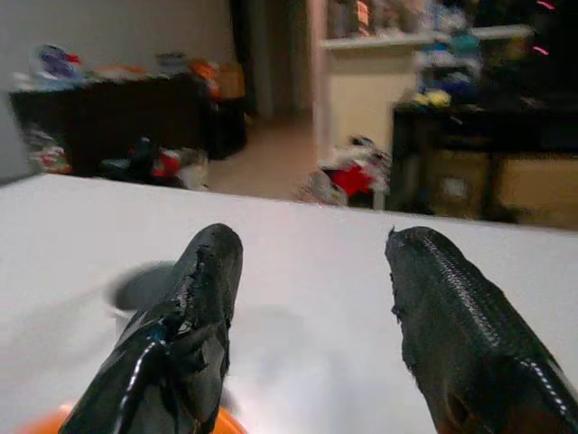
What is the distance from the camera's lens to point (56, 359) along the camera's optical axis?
1.105 feet

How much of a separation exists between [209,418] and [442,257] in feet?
0.187

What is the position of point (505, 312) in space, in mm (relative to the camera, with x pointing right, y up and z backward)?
(37, -17, -62)

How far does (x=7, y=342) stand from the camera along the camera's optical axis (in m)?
0.363

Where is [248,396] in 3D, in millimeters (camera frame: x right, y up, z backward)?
(-32, -144, -286)

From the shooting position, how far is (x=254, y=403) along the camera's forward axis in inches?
11.02

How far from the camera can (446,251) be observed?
0.078 metres

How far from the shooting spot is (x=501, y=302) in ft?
0.209

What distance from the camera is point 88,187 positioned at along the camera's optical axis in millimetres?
858

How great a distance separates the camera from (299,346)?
328mm

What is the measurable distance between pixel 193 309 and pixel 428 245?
0.052 metres

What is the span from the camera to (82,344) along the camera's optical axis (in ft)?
1.152

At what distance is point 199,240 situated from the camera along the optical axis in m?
0.085

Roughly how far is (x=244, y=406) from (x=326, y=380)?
0.067m

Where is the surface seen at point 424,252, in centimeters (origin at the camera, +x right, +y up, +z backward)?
(3.0, -0.9, -8.2)

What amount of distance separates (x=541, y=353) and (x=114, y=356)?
0.068m
